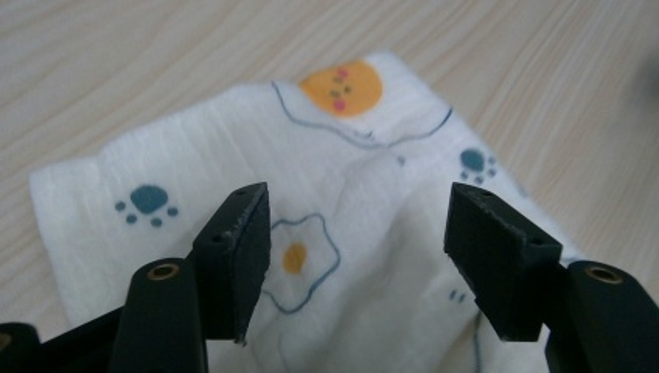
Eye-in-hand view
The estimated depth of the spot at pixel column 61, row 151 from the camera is 5.0 in.
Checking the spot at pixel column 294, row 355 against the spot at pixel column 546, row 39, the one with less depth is the spot at pixel column 294, row 355.
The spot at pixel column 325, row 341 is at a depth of 3.7 in.
